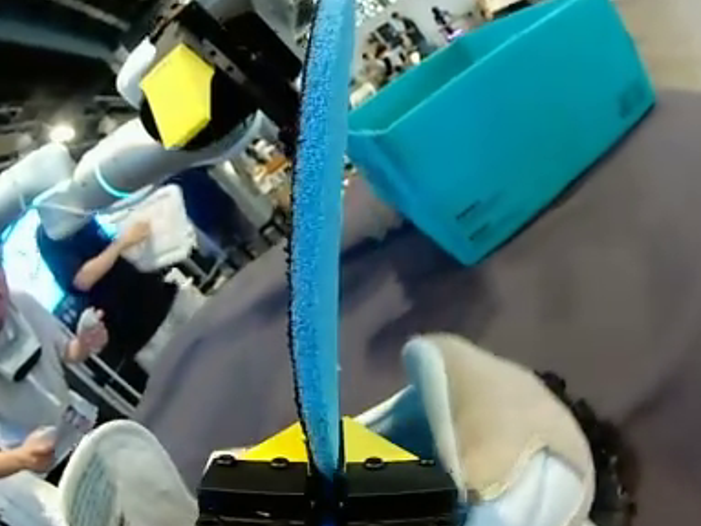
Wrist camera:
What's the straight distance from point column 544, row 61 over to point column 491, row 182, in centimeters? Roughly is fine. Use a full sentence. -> The segment joining point column 544, row 61 and point column 491, row 182 has a length of 12 centimeters.
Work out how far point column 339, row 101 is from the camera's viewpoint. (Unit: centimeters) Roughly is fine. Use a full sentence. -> The depth of point column 339, row 101 is 7 centimeters.
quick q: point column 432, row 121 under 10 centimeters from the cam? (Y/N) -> N
